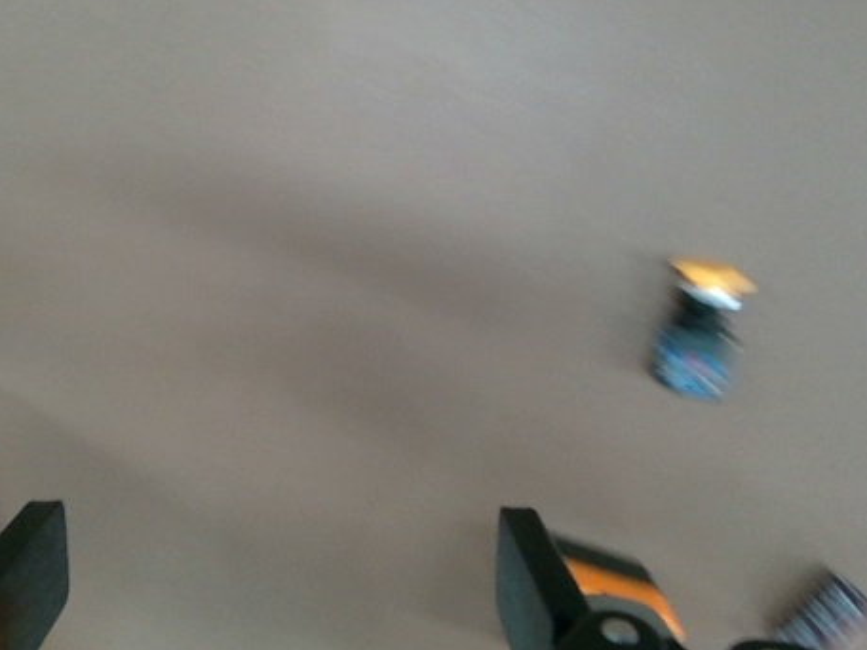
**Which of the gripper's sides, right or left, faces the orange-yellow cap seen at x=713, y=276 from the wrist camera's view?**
Right.

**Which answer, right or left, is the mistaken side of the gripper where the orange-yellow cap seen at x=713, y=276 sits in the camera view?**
Left.

